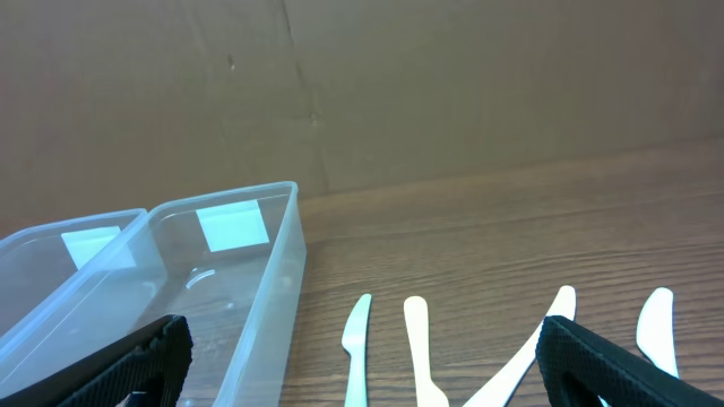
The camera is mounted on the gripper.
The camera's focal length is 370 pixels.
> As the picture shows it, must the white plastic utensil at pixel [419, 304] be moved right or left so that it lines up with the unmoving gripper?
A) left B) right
A)
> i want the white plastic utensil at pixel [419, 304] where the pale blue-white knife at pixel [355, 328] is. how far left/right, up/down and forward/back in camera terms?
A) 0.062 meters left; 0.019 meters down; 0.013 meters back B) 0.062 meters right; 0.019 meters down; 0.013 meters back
A)
